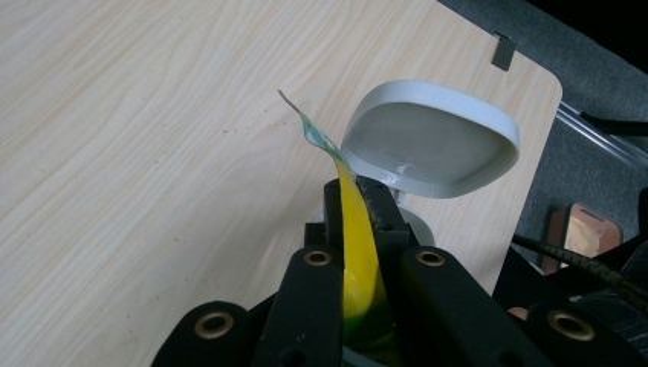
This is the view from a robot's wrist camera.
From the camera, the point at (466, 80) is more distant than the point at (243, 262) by 10 centimetres.
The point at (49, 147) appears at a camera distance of 27 centimetres.
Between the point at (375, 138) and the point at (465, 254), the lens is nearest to the point at (375, 138).
